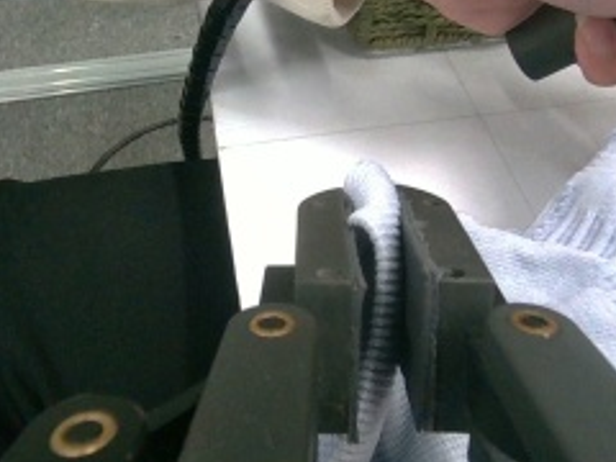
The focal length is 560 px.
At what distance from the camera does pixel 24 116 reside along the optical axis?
1.11 meters

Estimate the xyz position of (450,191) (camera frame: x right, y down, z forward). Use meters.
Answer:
(0.053, -0.015, 0.206)

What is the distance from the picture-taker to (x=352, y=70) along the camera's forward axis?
24.0 cm

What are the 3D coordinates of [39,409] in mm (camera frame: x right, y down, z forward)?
(-109, 73, 233)

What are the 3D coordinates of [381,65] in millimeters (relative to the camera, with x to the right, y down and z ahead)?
(32, -73, 243)

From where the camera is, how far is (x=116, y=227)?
276mm

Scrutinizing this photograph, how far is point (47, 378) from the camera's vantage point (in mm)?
236

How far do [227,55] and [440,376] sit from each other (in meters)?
0.20

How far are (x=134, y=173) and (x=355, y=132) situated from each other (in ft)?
0.46

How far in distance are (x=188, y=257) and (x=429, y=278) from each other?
20.1 centimetres

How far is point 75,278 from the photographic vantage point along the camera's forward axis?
0.26 meters

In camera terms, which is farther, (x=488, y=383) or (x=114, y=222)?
(x=114, y=222)

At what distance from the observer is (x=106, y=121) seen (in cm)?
110.7

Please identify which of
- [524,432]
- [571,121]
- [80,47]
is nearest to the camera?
[524,432]

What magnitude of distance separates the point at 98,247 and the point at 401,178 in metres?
0.15

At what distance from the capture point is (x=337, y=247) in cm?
8.7

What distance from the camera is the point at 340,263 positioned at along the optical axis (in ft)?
0.27

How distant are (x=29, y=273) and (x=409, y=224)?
216 millimetres

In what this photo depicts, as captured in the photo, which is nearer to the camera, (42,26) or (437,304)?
(437,304)

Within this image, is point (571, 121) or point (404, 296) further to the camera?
point (571, 121)

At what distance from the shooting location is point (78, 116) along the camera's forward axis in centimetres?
111.3

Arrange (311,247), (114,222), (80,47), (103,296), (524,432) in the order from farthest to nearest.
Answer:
(80,47)
(114,222)
(103,296)
(311,247)
(524,432)

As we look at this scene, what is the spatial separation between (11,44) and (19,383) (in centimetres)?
122.1
